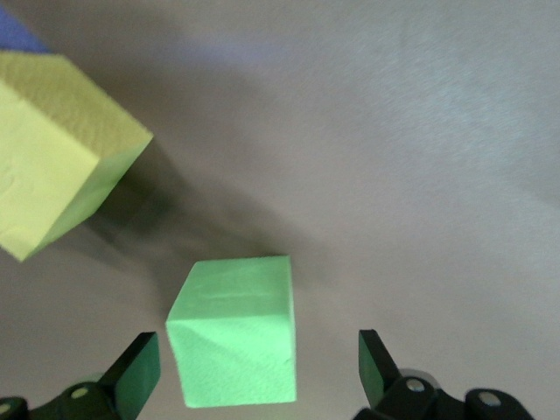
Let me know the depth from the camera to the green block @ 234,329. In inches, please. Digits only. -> 5.8
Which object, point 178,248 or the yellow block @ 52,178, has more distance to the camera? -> point 178,248
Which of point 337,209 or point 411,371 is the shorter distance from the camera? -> point 337,209
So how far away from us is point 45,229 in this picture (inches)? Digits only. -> 5.3
